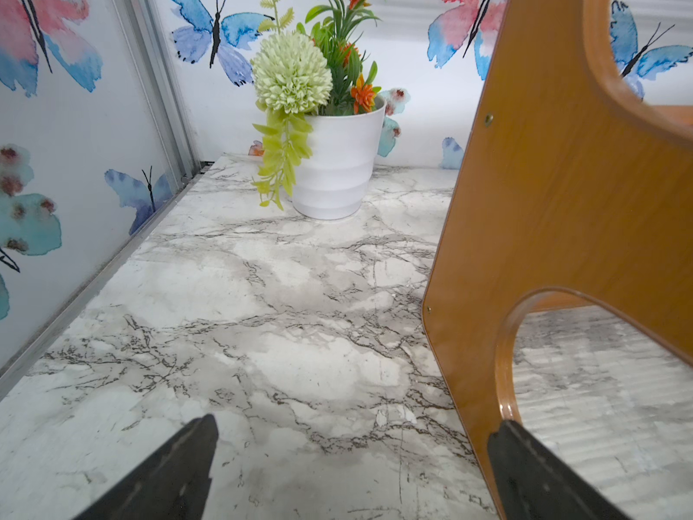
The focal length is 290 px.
Report the point-to-point distance between point [230, 286] and point [137, 487]. In m, please. Leave out the unit. -> 0.210
What depth would a depth sensor at the camera report for point [565, 263]? In m, please. Leave out the unit. -> 0.106
Of point [14, 492] and point [137, 487], which is a longer way from the camera? -> point [14, 492]
Would you say point [506, 143] sits under 0.2 meters away from the camera? True or false? -> true
Where along the depth axis is point [470, 73], counting from the camera? In m, please. Leave out the unit. -> 0.395
I'm wondering how far point [565, 263] is from point [470, 73]. In m, please. Leave out the unit. -> 0.384
Tell me how far into the scene point [110, 74] sits, measured from the camera. In m, please. Leave out the unit. -> 0.351
